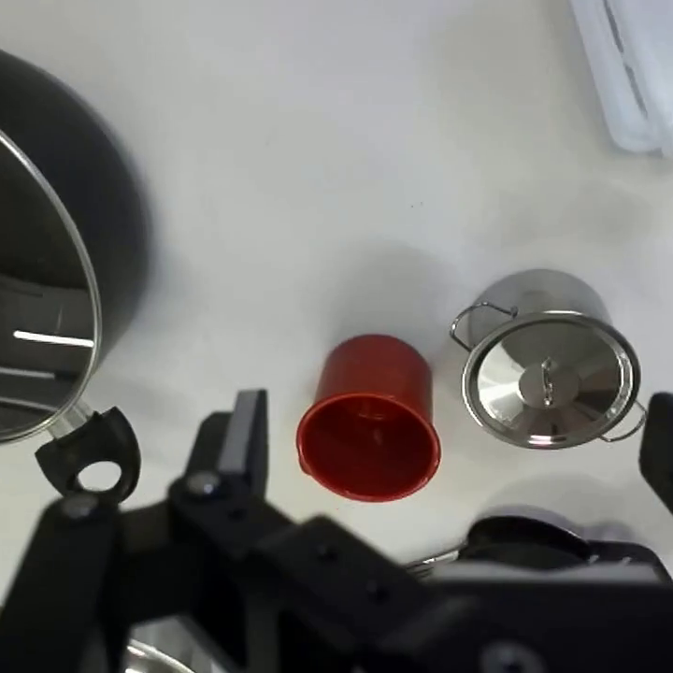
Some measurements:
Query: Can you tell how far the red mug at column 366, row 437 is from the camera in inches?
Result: Approx. 19.9 in.
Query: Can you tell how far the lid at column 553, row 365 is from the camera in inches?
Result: Approx. 15.9 in.
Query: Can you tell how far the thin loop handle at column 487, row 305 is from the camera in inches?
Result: Approx. 17.2 in.
